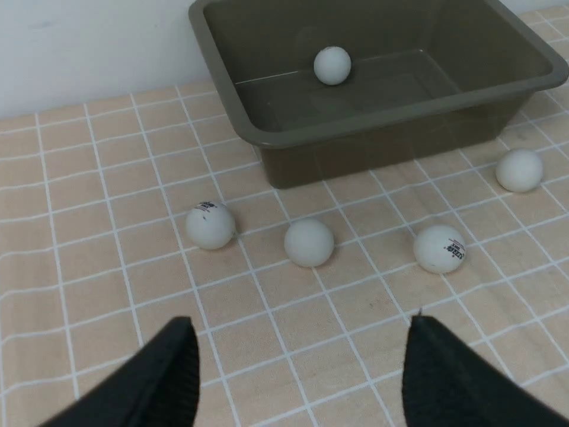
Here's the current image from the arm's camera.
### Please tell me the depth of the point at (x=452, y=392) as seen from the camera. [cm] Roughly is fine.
9 centimeters

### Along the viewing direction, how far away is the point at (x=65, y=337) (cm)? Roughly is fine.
39 centimeters

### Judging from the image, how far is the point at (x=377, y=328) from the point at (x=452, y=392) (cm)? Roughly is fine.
32 centimeters

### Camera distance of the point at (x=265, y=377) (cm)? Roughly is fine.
38 centimeters

